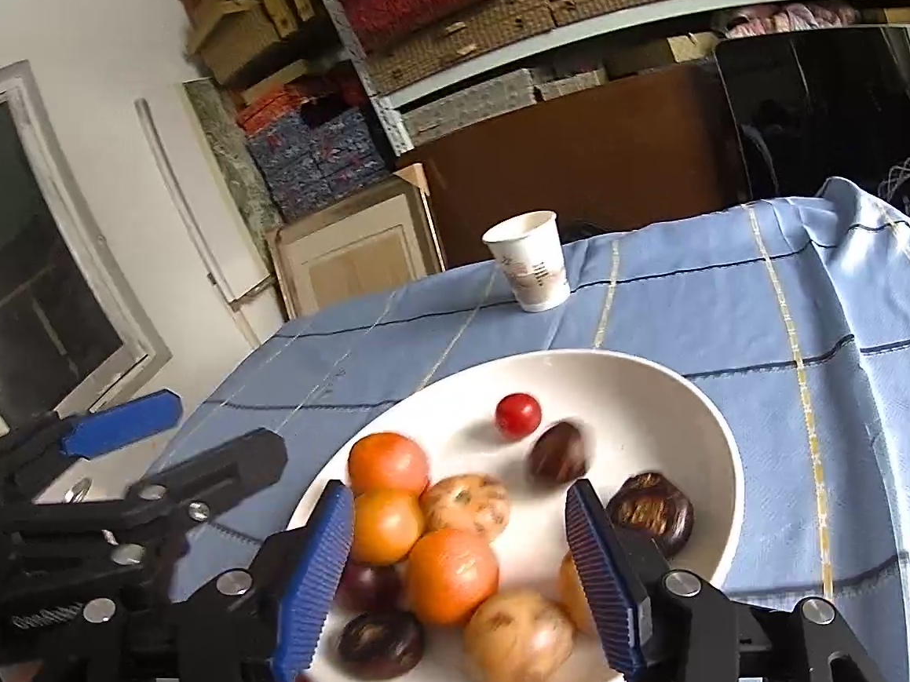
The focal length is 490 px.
Query: From where the camera stands, is the paper cup or the orange fruit at column 451, row 567 closer?
Result: orange fruit
Query: The paper cup less wide than 80 mm?
Result: yep
Query: Which one is less deep in the scene, the red fruit at column 517, row 415 or the dark brown fruit at column 381, row 645?
Result: dark brown fruit
Query: Straight-line distance, the dark brown fruit at column 381, row 645 to the red fruit at column 517, row 415 in millimeters?
Result: 162
